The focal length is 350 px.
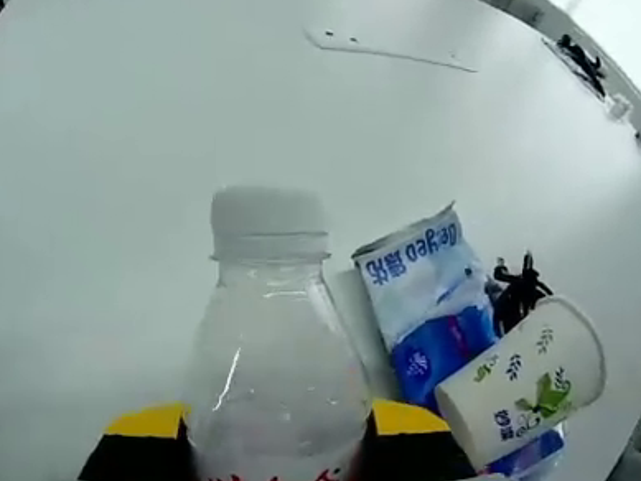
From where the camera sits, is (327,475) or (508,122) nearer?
(327,475)

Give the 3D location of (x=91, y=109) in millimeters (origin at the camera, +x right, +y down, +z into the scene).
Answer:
(-188, -113, 230)

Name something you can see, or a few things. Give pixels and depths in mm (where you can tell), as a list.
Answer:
- blue-and-white packet [432, 298]
- white tabletop [152, 122]: 240 mm
- paper cup [523, 379]: 130 mm
- clear water bottle [272, 402]

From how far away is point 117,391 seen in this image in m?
0.147

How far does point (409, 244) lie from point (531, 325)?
0.319ft

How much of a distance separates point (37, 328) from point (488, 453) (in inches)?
9.69

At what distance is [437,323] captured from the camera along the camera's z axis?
0.615 ft

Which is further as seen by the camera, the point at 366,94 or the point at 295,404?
the point at 366,94

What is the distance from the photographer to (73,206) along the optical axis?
187mm

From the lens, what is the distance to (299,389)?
3.02 inches

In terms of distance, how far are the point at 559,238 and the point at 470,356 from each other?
0.251 meters

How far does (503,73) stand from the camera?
1.794 feet

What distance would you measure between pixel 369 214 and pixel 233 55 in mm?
219

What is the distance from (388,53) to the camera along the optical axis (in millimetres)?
410

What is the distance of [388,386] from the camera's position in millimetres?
193

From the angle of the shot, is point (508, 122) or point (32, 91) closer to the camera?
point (32, 91)

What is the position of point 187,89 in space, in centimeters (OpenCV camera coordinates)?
(-11.4, -13.4, 26.9)

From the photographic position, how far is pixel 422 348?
184mm
